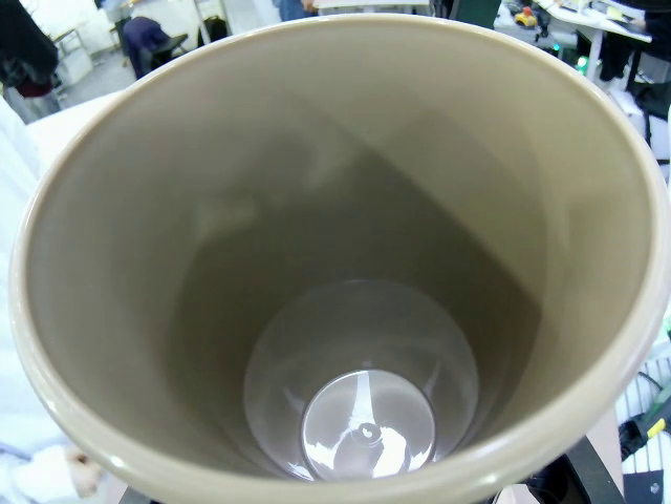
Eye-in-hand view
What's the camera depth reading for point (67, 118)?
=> 1.06 m
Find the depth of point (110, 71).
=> 3.91 m
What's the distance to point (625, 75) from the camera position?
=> 1.66 m
